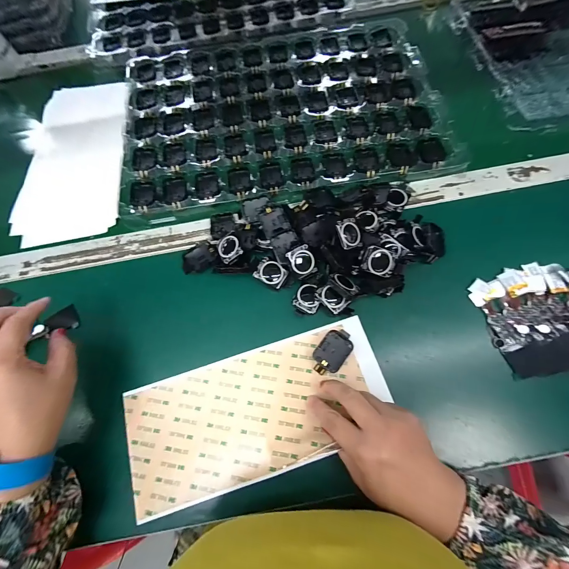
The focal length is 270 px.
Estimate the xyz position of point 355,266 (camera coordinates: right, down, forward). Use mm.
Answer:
(84, -21, 322)

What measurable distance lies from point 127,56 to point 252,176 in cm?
36.1

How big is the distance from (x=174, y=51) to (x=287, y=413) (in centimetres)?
61.9

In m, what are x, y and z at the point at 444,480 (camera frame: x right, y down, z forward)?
(0.133, 0.162, 0.224)

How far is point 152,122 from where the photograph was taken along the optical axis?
17.00 inches

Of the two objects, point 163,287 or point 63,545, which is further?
point 163,287

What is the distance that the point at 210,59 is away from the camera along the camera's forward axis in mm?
473

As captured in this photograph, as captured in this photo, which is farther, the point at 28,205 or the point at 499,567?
the point at 28,205

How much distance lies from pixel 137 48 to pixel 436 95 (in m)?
0.52

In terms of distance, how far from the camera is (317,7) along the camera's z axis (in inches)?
19.67

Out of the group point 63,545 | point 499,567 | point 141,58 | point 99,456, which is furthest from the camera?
point 141,58

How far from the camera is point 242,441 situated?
0.28 metres

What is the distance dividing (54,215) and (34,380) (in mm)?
321

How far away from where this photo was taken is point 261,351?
0.31 meters

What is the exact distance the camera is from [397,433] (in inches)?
8.90

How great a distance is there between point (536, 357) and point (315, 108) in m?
0.44

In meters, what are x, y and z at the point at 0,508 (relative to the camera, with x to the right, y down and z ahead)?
(-0.217, 0.171, 0.206)

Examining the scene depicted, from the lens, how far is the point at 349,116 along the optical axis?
0.42 m

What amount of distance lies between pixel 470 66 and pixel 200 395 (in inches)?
25.35

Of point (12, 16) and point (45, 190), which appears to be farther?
point (12, 16)

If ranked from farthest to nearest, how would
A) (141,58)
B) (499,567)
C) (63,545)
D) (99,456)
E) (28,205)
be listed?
(141,58) > (28,205) > (99,456) > (63,545) > (499,567)

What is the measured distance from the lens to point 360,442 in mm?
229

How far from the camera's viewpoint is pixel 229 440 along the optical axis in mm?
283
